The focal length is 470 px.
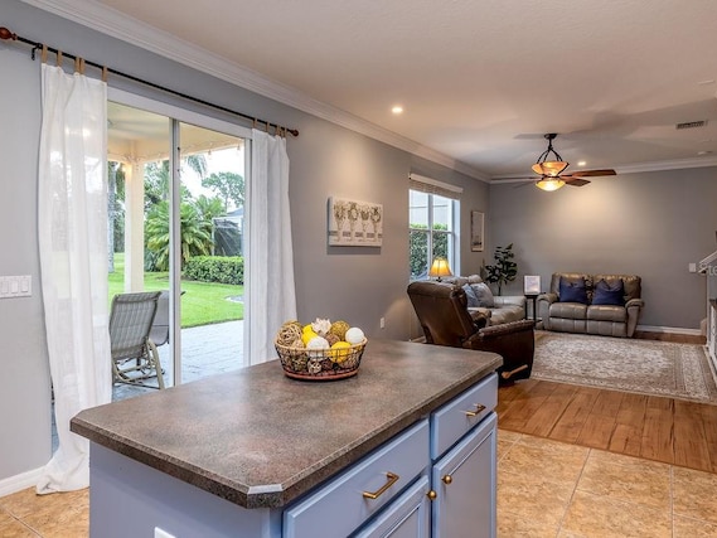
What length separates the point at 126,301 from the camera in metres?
3.11

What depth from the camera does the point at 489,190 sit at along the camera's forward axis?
878cm

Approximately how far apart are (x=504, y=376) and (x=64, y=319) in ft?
11.5

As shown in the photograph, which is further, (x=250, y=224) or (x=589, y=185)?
(x=589, y=185)

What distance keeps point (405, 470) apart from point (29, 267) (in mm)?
2400

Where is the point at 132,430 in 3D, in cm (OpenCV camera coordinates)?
(-52, 37, 110)

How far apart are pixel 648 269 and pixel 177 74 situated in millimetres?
7338

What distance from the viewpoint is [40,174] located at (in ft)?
8.43

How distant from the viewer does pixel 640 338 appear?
6.77 meters

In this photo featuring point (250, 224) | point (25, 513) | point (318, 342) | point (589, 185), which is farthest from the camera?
point (589, 185)

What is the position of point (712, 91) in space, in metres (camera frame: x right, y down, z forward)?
(3.08, -1.54, 4.01)

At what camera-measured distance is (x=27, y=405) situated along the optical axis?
259cm

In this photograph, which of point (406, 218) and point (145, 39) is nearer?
point (145, 39)

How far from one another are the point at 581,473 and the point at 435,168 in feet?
15.9

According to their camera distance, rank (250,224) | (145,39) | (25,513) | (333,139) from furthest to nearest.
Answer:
(333,139) > (250,224) > (145,39) > (25,513)

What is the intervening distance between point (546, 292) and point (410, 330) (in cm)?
322

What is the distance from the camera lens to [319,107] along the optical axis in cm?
447

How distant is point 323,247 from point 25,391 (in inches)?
104

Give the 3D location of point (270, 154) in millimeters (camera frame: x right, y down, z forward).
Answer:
(-732, -954, 3933)

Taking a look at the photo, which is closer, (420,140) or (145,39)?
(145,39)

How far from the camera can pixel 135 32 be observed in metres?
3.00

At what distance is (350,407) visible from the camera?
48.5 inches

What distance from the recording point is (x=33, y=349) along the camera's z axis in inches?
102
